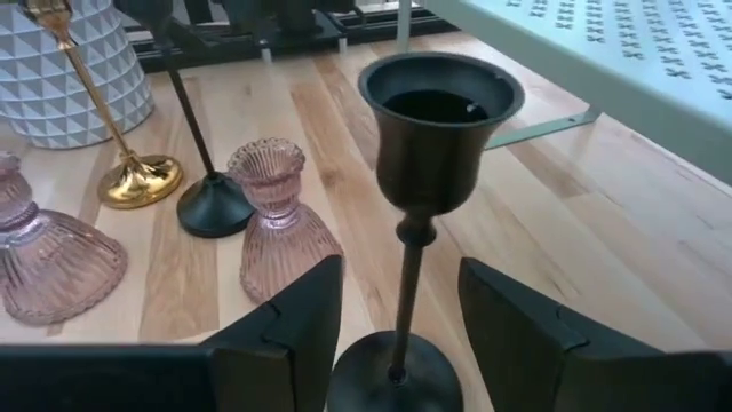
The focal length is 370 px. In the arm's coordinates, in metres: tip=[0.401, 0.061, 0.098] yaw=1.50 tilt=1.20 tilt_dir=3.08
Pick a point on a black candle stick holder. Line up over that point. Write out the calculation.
Black candle stick holder: pixel (423, 206)
Where the gripper would land: (402, 270)
Error right in the picture: about 0.004 m
Error up in the picture: about -0.008 m, after correcting for the viewing angle (in raw pixels, the point is above the landing spot)
Picture right, in the arm's axes = (cos(yaw), sin(yaw)) = (cos(1.50), sin(1.50)) = (0.071, 0.997)
Picture up, in the arm's axes = (-sin(yaw), cos(yaw)) = (-0.997, 0.071)
Move = error right * picture right + error up * picture up = 0.004 * (0.071, 0.997) + (-0.008) * (-0.997, 0.071) = (0.008, 0.003) m
New position = tip + move = (0.401, 0.061) + (0.008, 0.003) = (0.409, 0.064) m
Length of the move = sqrt(0.008^2 + 0.003^2) = 0.009 m
Lined up before the move (within 0.02 m)? 0.009 < 0.02, so yes
